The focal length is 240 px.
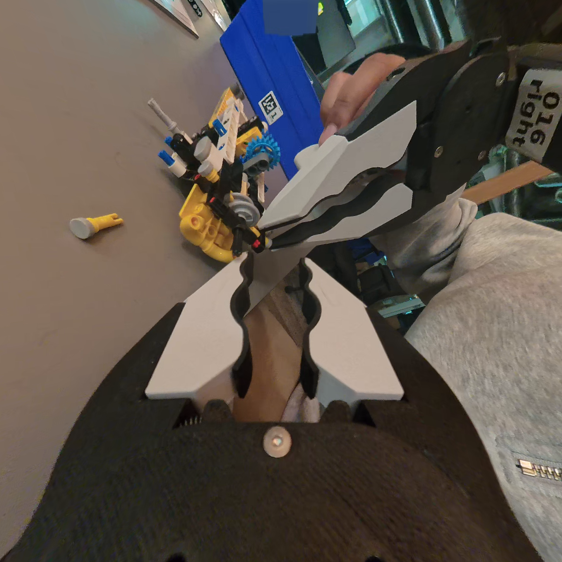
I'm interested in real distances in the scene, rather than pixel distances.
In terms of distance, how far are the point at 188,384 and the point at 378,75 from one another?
191 mm

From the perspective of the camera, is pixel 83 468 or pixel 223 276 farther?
pixel 223 276

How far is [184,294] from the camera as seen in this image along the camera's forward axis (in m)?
0.130

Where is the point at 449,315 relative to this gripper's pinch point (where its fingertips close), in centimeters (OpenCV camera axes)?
(15.6, 4.6, 6.5)

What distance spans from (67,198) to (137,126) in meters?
0.081

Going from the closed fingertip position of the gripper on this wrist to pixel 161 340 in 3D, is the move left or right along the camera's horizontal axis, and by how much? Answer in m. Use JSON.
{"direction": "left", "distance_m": 0.040}

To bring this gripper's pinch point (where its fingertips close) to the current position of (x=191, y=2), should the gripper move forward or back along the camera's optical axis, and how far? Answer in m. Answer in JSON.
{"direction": "forward", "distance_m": 0.178}

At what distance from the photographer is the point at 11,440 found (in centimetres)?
6.2

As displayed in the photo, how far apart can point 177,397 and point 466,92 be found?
0.189m

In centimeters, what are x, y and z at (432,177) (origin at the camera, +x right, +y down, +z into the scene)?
(9.6, -6.6, 14.9)

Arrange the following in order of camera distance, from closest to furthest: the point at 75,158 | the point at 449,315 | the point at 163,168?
the point at 75,158 → the point at 163,168 → the point at 449,315

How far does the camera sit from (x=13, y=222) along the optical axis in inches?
3.08

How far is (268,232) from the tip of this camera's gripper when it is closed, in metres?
0.019

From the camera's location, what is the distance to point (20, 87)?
96mm

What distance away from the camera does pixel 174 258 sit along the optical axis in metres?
0.133

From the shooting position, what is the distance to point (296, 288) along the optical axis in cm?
206.4

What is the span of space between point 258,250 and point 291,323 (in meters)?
1.724

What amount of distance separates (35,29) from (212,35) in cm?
37.8

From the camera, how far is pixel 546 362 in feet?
0.509

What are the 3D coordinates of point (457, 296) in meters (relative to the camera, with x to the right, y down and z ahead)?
(0.169, 0.014, 0.226)

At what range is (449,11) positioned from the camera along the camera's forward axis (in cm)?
331.0

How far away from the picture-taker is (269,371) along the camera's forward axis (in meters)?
0.221

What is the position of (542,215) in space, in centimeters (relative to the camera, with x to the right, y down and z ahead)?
(324.1, -81.4, 292.2)

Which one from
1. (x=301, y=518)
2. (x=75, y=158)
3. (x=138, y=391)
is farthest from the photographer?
(x=75, y=158)

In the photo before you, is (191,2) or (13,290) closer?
(13,290)

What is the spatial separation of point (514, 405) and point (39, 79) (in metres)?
0.313

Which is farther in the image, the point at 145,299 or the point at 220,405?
the point at 145,299
